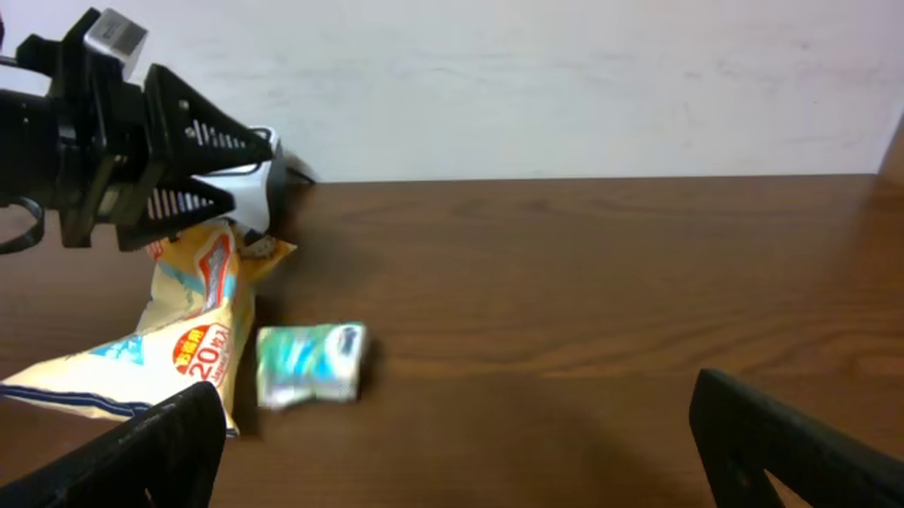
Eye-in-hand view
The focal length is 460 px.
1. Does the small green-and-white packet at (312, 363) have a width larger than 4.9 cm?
Yes
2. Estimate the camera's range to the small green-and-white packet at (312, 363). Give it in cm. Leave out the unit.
29.6
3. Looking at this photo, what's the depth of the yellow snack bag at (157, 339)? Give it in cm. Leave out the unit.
27.6
